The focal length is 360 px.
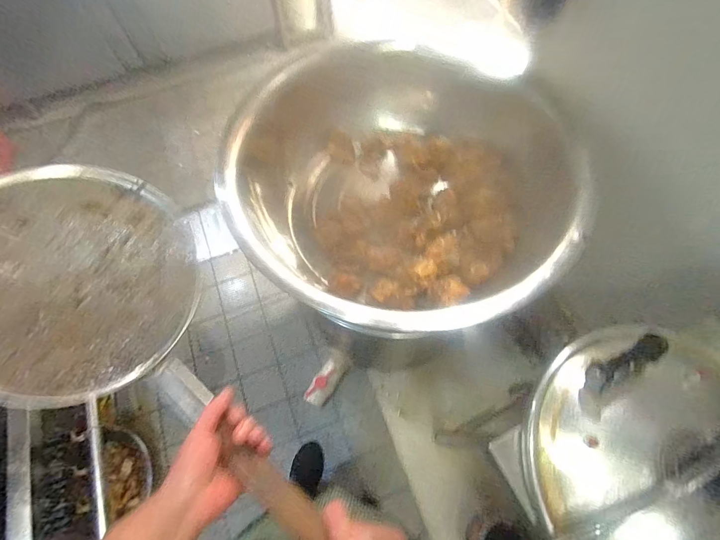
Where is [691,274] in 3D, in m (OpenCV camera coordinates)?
(0.724, 0.009, 0.783)

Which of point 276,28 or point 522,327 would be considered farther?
point 276,28

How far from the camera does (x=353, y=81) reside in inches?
36.90

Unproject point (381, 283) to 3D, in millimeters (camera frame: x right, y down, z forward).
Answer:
(46, 30, 790)

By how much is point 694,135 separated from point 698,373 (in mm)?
547

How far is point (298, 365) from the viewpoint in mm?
1400

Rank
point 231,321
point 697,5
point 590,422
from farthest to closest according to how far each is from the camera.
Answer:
1. point 231,321
2. point 697,5
3. point 590,422

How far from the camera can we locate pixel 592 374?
51.1 cm

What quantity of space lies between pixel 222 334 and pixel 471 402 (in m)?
1.002

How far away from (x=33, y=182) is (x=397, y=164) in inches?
29.78

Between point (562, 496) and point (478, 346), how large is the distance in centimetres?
77.3

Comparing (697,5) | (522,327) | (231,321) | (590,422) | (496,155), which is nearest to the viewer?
(590,422)

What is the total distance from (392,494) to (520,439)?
873 mm

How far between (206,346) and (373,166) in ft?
3.305

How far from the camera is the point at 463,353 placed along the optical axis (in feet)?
4.201

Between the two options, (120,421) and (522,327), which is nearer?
(522,327)

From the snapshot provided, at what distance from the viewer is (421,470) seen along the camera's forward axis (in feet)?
4.113

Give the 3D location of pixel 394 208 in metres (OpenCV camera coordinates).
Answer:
(0.082, -0.148, 0.865)

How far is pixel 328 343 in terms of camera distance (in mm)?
1296

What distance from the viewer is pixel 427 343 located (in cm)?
132.7

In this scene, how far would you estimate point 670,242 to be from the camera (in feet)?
2.689

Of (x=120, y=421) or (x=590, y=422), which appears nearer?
(x=590, y=422)

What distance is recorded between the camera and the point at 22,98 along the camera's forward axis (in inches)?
74.39
